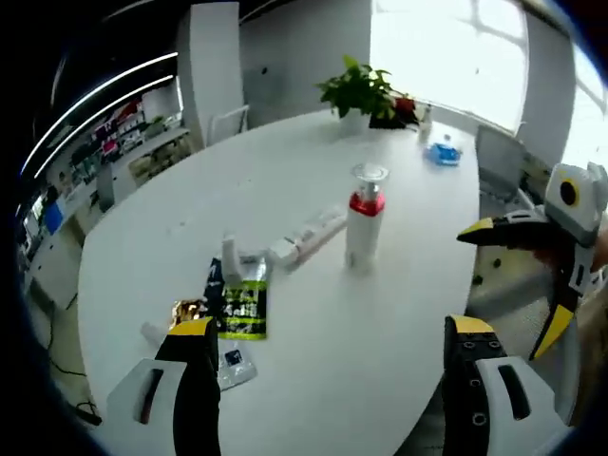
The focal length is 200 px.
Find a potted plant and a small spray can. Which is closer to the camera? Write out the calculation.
Potted plant: at (359, 92), depth ≈ 70.6 cm
Small spray can: at (366, 204), depth ≈ 22.7 cm
Depths: 22.7 < 70.6
Closer to the camera: small spray can
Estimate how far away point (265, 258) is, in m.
0.34
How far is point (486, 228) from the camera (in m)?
0.17
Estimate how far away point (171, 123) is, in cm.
282.4
